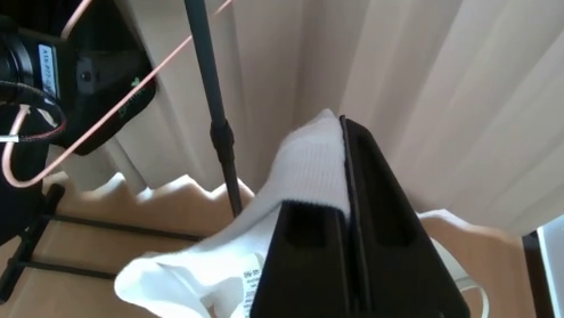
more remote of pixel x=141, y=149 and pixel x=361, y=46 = pixel x=141, y=149
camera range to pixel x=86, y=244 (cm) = 132.2
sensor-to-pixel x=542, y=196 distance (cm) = 108.4
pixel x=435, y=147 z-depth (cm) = 97.9
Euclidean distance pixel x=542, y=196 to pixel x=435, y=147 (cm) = 42.3
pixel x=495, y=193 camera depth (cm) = 112.5
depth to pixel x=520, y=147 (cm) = 90.6
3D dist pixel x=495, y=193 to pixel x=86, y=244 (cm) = 136.0
